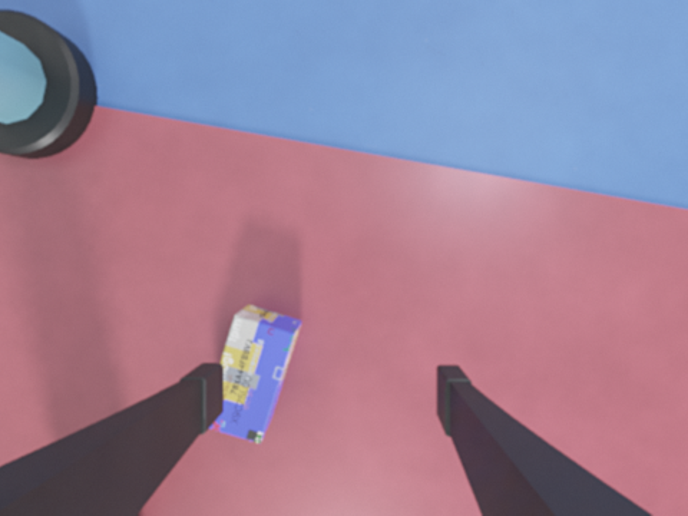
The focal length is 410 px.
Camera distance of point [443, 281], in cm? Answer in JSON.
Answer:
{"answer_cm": 28.6}
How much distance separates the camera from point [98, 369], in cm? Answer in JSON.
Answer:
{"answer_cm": 29.8}
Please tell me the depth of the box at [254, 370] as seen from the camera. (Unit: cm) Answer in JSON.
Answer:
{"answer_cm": 25.8}
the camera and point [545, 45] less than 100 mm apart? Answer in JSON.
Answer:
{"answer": false}
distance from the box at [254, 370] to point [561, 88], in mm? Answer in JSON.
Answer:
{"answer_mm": 281}
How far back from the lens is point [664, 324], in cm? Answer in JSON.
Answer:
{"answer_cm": 28.4}
